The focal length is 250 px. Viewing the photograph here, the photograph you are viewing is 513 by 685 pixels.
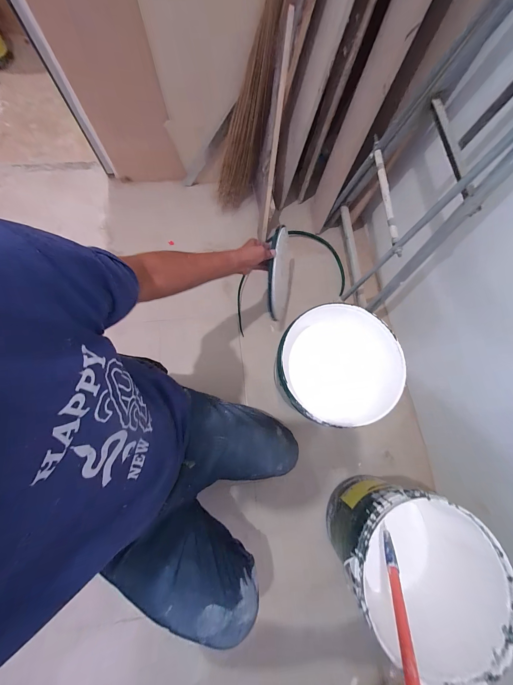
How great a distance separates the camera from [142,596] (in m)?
0.46

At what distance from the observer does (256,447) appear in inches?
24.83

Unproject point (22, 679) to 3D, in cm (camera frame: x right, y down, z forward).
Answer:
(-57.8, 83.2, 61.3)

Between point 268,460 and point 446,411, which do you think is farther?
point 446,411

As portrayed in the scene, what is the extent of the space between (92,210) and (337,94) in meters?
1.12

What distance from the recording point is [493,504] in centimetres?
63.0

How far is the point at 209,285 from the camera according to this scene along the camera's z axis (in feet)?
3.37

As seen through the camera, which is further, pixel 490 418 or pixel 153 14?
pixel 153 14

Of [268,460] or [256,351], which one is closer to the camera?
[268,460]

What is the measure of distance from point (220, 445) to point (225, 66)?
4.615 ft

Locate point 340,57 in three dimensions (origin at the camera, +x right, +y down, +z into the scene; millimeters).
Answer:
(236, -804, 698)

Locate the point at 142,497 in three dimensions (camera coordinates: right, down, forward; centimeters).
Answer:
(-16.7, 22.7, 36.3)

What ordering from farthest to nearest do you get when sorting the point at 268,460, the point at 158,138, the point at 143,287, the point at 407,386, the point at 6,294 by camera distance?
the point at 158,138 > the point at 407,386 > the point at 268,460 > the point at 143,287 > the point at 6,294

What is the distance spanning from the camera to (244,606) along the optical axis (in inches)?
20.32

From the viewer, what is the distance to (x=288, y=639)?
2.279ft

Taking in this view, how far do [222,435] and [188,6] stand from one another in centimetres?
124.7

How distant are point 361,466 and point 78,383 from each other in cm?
87.7

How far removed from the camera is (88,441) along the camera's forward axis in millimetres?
270

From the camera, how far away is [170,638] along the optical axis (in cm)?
69.5

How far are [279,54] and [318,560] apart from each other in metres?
1.51

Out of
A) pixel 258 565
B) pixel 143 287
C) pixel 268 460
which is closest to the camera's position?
pixel 143 287

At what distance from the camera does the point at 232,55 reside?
3.097 feet

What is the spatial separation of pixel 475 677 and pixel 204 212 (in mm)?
1566
